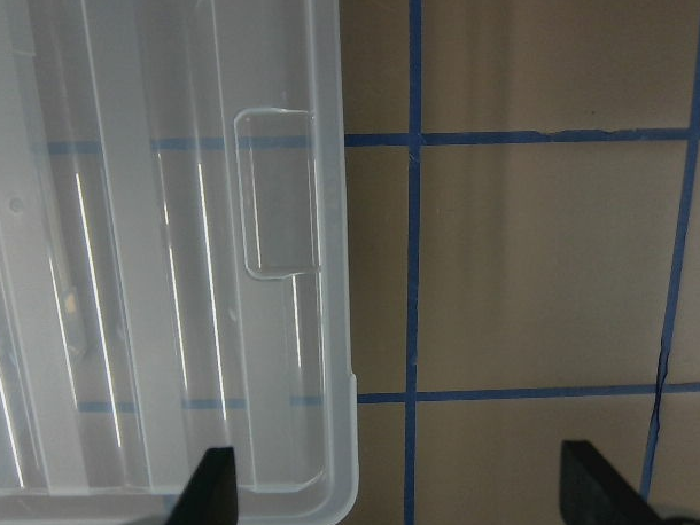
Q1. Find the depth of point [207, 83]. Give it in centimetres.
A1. 42.3

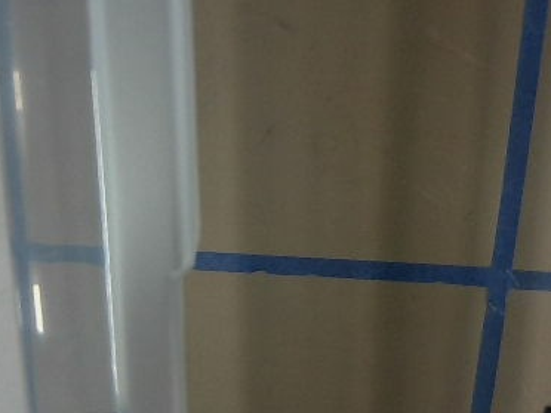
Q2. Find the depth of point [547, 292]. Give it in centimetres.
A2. 33.2

